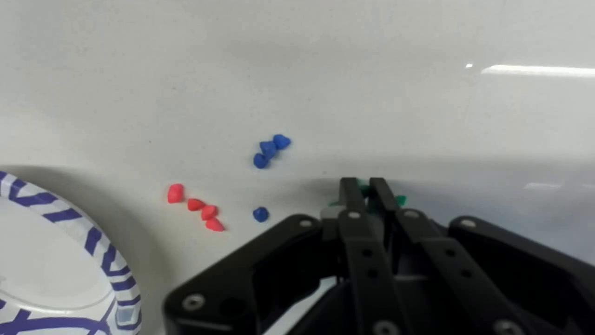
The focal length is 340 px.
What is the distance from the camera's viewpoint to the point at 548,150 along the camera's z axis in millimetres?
172

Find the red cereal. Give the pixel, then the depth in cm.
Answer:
(208, 213), 19.0 cm

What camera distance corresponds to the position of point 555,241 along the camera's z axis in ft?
0.65

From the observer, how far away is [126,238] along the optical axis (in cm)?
20.3

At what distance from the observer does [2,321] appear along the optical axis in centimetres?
21.7

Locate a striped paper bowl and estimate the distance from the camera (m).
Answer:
[114, 265], 0.165 m

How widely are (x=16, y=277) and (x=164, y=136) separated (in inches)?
5.77

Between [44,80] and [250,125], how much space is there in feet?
0.33

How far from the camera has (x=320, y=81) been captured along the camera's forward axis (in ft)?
0.52

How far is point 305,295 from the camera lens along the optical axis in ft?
0.39

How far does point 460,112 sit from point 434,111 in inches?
0.49

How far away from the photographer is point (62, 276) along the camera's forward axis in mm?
216

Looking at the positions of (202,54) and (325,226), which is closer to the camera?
(325,226)

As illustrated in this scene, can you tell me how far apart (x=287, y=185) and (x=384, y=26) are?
0.09 m

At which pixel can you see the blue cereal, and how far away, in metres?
[267,149], 0.171 metres

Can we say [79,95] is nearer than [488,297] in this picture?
No

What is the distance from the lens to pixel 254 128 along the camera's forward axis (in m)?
0.17

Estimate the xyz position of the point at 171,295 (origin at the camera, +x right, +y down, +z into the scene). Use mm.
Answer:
(-33, 32, 87)

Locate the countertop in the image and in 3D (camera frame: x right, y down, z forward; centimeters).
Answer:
(208,83), at (-4.3, -4.0, 16.1)

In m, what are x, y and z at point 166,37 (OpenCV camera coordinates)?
(-0.059, -0.058, 0.152)

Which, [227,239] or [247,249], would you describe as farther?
[227,239]
